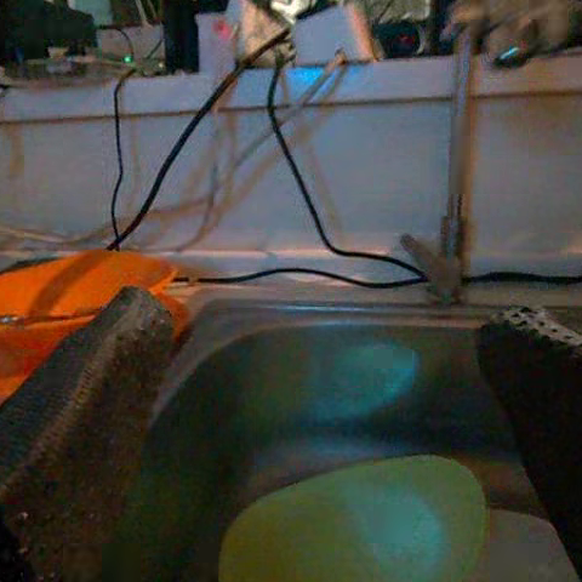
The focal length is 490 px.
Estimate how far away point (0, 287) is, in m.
0.480
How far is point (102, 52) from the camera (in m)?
0.535
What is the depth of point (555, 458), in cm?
7.8
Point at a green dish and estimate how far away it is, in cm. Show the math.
Pixel: (357, 528)
Endpoints: (237, 518), (488, 518)
Apparent span = 488 - 237 = 251 px
Real span ≈ 22.8 cm
Depth = focal length * real span / apparent span = 490 * 22.8 / 251 = 44.5 cm
